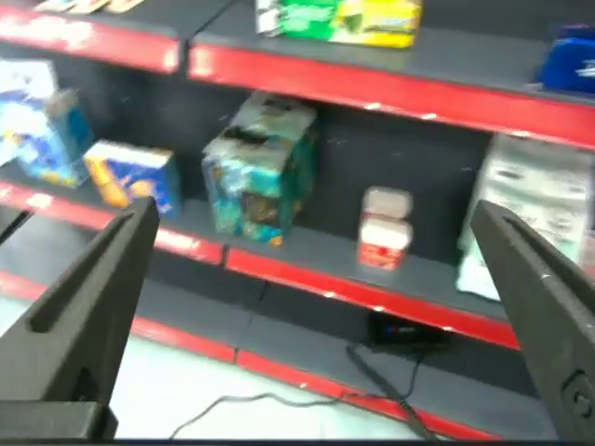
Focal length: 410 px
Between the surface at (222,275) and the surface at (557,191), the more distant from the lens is the surface at (222,275).
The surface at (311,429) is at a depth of 98.6 cm.
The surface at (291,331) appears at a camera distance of 101.2 cm.
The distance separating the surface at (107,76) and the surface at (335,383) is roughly 86.5 cm.
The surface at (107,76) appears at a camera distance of 89.1 cm.
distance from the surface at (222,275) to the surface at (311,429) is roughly 44.8 cm
